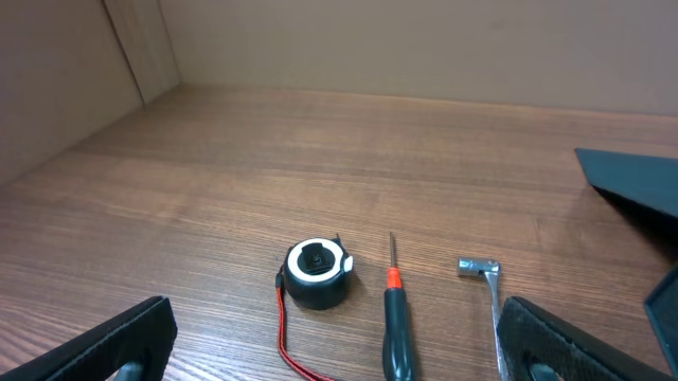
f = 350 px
> I'd like to know which is nearer the camera: the spot at pixel x=0, y=240 or the spot at pixel x=101, y=166.
the spot at pixel x=0, y=240
> Is the spot at pixel x=621, y=92 nearer to the camera than the spot at pixel x=388, y=195, or the other way round?
the spot at pixel x=388, y=195
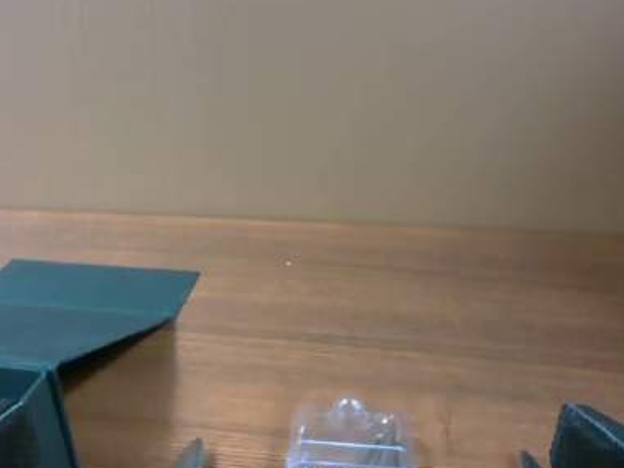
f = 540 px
> I'd like to know which is nearer the camera: the spot at pixel x=307, y=317 or the spot at pixel x=231, y=2.
the spot at pixel x=307, y=317
> Is the spot at pixel x=279, y=444 nearer to the camera than the spot at pixel x=537, y=384, or the other way round?
the spot at pixel x=279, y=444
